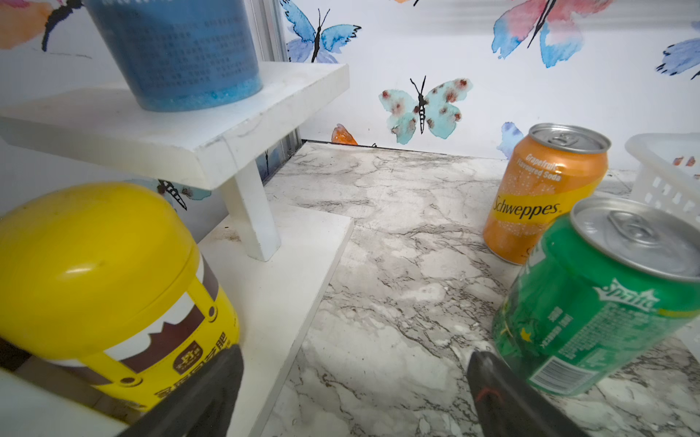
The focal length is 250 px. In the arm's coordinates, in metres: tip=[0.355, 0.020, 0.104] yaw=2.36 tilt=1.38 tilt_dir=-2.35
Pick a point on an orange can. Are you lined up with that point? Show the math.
Orange can: pixel (557, 166)
Where the gripper would land if it went straight down: (356, 436)
Error right in the picture ~ 0.153 m
Error up in the picture ~ 0.124 m
Picture right, in the arm's axes = (cos(yaw), sin(yaw)) = (cos(2.36), sin(2.36)) = (-0.710, 0.704)
Picture up, in the arm's axes = (-sin(yaw), cos(yaw)) = (-0.704, -0.710)
Move = error right * picture right + error up * picture up = 0.153 * (-0.710, 0.704) + 0.124 * (-0.704, -0.710) = (-0.196, 0.020) m
Target = tip + move = (0.355, 0.020) + (-0.196, 0.020) = (0.159, 0.040) m
Length of the move = sqrt((-0.196)**2 + 0.020**2) = 0.197 m
Lined up (within 0.02 m)? 0.197 >= 0.02, so no
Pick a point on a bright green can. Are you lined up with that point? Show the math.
Bright green can: pixel (606, 287)
Where the gripper would land if it went straight down: (356, 436)
Error right in the picture ~ 0.112 m
Error up in the picture ~ 0.025 m
Picture right, in the arm's axes = (cos(yaw), sin(yaw)) = (cos(2.36), sin(2.36)) = (-0.710, 0.704)
Picture up, in the arm's axes = (-sin(yaw), cos(yaw)) = (-0.704, -0.710)
Move = error right * picture right + error up * picture up = 0.112 * (-0.710, 0.704) + 0.025 * (-0.704, -0.710) = (-0.097, 0.061) m
Target = tip + move = (0.355, 0.020) + (-0.097, 0.061) = (0.258, 0.081) m
Length of the move = sqrt((-0.097)**2 + 0.061**2) = 0.115 m
Lined up (within 0.02 m)? 0.115 >= 0.02, so no
